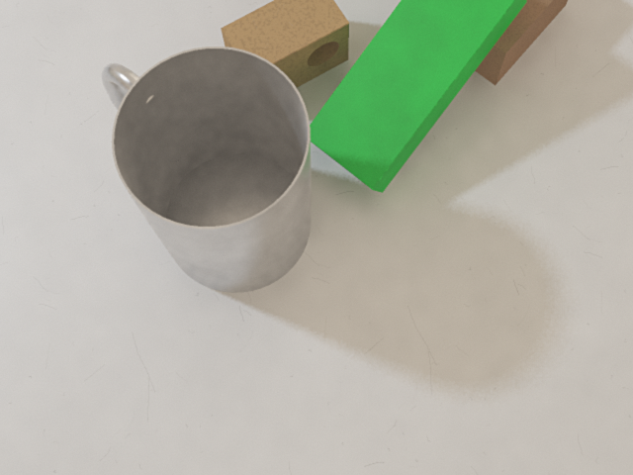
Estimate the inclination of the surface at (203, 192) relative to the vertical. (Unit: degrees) 90
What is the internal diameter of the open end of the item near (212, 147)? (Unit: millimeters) 90
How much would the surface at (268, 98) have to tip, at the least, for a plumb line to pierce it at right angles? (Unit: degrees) 89
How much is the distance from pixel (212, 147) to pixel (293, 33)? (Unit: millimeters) 81
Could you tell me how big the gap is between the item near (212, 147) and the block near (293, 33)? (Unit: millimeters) 29
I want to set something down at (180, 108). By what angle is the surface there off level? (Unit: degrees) 89
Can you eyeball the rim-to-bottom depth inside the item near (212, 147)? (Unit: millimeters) 122
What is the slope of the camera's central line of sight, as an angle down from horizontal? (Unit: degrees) 72
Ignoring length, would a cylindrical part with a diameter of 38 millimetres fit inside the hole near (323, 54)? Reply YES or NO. NO
